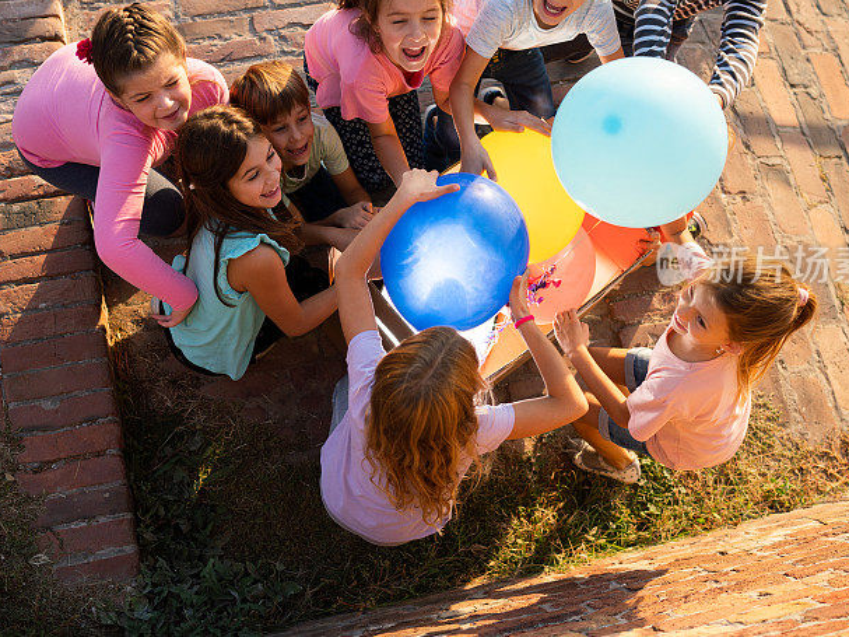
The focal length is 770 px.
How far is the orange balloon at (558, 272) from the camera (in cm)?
267.6
